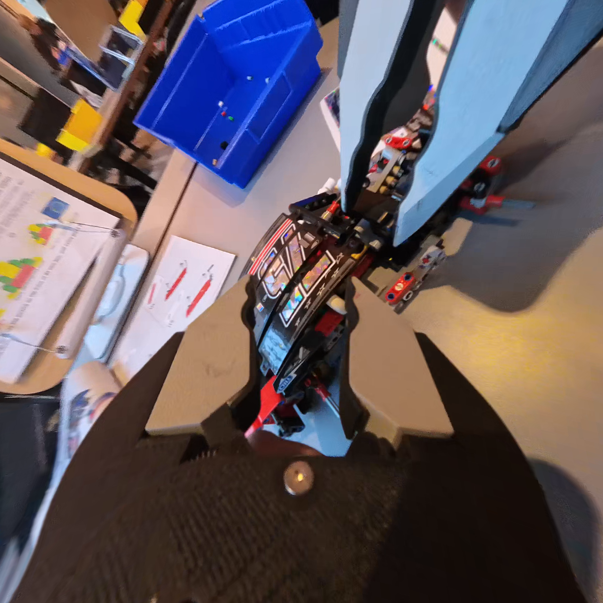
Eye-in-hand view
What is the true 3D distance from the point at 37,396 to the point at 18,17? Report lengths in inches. 277.3 in.
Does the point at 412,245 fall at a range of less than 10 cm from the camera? No.
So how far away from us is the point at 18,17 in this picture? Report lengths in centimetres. 396.3 cm.
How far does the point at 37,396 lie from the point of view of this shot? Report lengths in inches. 16.9 in.
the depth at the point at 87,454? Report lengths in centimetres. 5.7 cm.
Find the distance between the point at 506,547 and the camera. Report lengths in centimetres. 4.2 cm.
